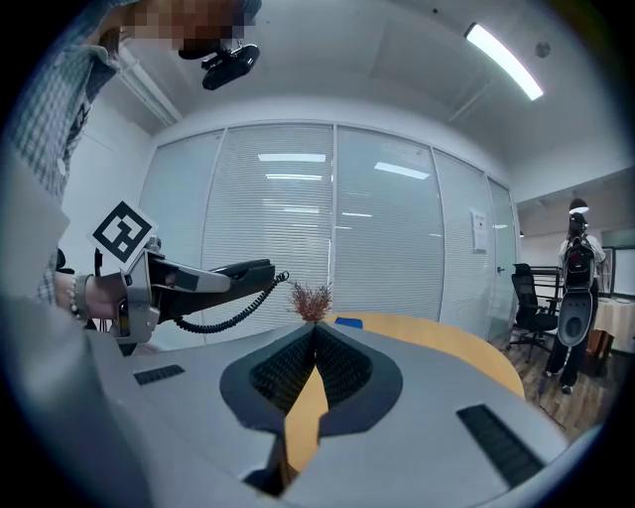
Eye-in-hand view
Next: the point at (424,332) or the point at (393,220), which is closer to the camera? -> point at (424,332)
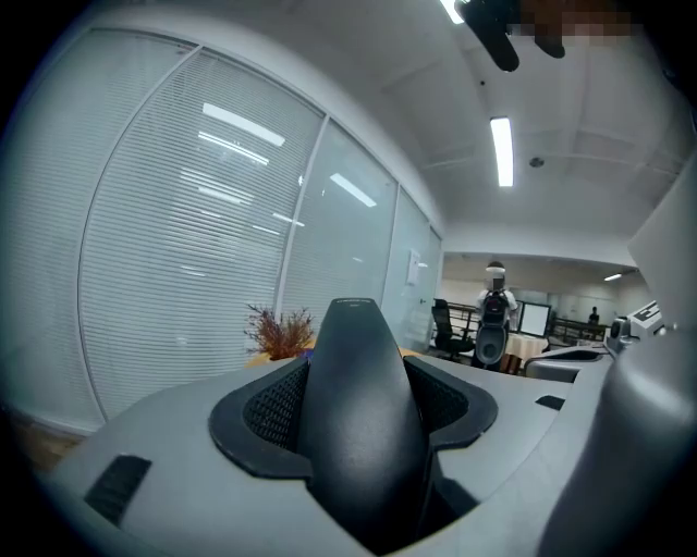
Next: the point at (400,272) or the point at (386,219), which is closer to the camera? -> point at (386,219)
